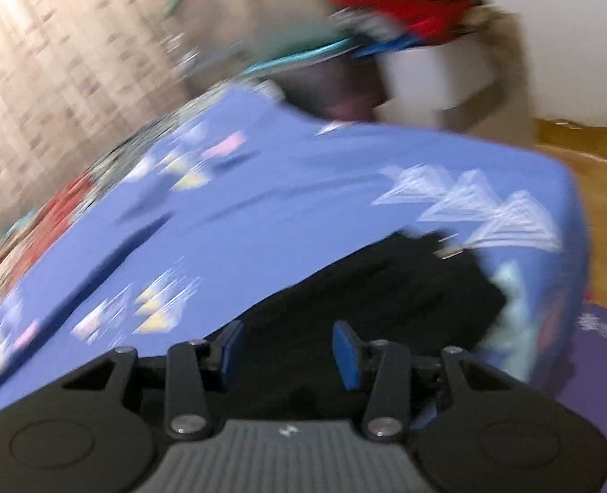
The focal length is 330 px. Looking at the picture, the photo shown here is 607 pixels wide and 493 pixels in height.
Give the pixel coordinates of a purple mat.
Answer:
(596, 391)

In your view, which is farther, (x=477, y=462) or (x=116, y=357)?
(x=116, y=357)

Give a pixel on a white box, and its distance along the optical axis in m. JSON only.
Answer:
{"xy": [440, 75], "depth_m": 0.446}

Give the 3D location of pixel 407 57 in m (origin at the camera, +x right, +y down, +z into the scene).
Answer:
(0.171, -0.305, 0.459)

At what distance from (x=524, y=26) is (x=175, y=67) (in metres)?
1.476

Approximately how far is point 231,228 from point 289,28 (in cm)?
48.9

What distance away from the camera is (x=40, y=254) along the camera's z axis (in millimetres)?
566

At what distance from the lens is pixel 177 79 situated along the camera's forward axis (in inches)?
49.41

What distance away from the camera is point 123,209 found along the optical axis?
1.965 ft

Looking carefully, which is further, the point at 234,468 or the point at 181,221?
the point at 181,221

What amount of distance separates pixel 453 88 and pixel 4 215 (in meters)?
1.609

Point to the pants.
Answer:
[383,293]

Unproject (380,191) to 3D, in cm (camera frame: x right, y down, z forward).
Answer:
(8.0, -5.7, 33.6)

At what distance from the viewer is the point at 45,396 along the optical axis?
0.051m

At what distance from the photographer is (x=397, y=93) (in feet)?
1.760

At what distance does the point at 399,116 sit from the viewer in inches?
22.43

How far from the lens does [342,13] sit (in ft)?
1.580

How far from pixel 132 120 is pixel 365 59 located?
1.089 m

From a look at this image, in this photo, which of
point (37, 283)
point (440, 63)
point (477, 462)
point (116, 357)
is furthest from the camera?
point (37, 283)

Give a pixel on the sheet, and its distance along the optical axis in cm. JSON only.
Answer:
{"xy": [272, 195], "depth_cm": 41.5}

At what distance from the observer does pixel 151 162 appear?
662 millimetres
